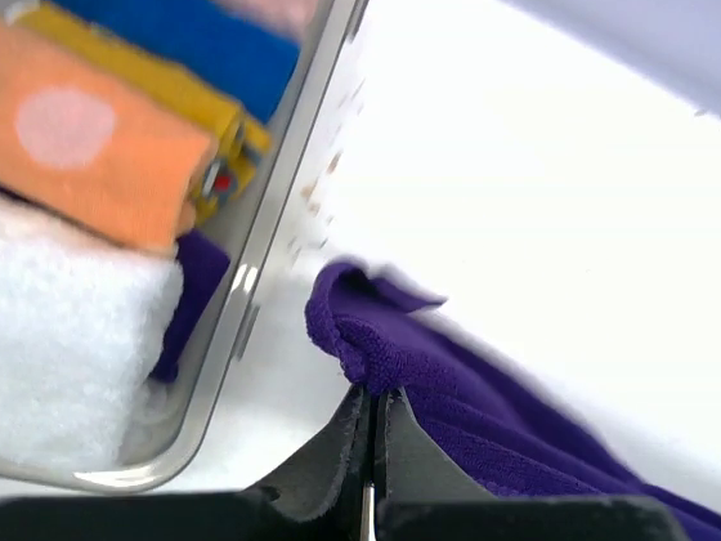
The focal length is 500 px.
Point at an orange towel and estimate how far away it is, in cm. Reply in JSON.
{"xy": [81, 144], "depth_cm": 24.7}
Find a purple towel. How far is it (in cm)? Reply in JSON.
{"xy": [204, 262], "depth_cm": 31.9}
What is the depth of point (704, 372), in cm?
51.6
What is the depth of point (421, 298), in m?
0.420
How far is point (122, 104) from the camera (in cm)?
26.2
